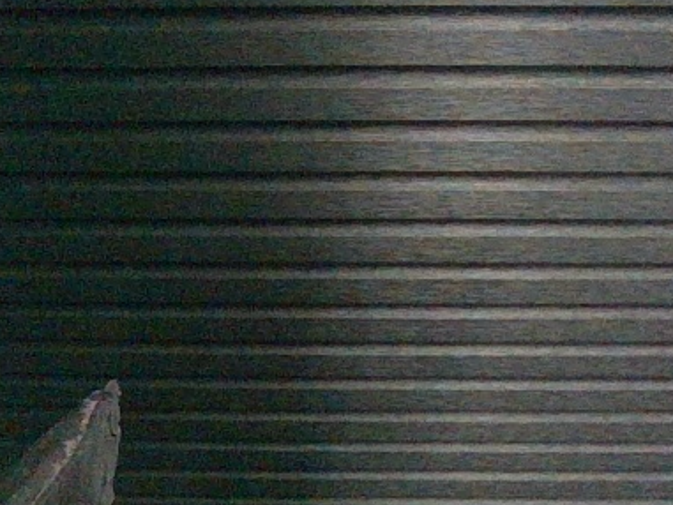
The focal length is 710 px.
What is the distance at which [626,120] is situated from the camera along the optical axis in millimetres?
284

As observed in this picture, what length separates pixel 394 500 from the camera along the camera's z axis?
15.33 inches

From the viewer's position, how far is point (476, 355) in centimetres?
34.4

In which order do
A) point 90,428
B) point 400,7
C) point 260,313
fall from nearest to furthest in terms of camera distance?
point 90,428 → point 400,7 → point 260,313

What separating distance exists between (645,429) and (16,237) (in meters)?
0.31

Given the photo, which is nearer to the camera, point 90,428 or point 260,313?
point 90,428

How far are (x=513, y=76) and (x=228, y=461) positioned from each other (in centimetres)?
24.1

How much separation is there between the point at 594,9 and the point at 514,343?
154 millimetres

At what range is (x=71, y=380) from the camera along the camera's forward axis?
35.0cm

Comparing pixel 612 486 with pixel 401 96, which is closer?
pixel 401 96

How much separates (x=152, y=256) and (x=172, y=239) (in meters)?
0.01

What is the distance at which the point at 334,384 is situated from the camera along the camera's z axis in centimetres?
35.5

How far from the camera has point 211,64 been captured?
0.27 m

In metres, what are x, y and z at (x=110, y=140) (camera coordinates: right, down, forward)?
(-0.090, -0.045, 0.288)

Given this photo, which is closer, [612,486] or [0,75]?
[0,75]

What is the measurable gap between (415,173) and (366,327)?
0.08 meters

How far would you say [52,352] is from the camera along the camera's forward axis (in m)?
0.34

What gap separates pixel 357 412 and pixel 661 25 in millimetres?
222

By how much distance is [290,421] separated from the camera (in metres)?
0.37

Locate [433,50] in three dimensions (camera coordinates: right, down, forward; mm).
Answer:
(37, -76, 269)

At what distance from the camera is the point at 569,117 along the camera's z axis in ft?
0.93

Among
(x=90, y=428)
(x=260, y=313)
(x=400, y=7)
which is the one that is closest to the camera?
(x=90, y=428)

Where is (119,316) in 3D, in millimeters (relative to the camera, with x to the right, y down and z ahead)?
(-100, 30, 331)
